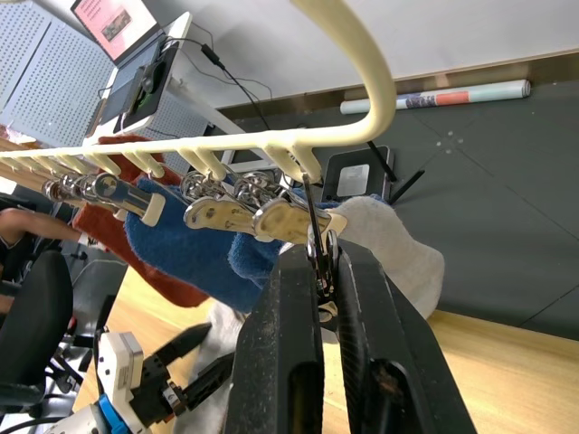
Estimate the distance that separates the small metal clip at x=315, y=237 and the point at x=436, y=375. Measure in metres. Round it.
0.05m.
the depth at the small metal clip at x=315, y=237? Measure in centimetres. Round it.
10cm.
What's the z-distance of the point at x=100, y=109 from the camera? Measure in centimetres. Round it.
132cm.
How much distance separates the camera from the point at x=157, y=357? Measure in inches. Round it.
15in.
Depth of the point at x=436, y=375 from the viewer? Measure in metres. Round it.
0.06m.
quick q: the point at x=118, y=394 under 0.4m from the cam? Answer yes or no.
Yes.
